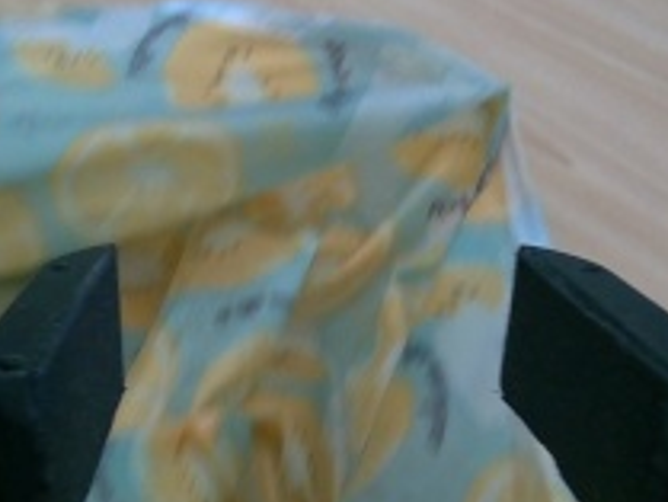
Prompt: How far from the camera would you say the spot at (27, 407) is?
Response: ~6.5 cm

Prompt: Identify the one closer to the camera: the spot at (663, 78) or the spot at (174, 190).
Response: the spot at (174, 190)

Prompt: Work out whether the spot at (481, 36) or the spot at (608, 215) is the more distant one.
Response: the spot at (481, 36)

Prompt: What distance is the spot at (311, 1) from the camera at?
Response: ~33.8 cm

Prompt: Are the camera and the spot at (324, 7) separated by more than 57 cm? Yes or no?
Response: no

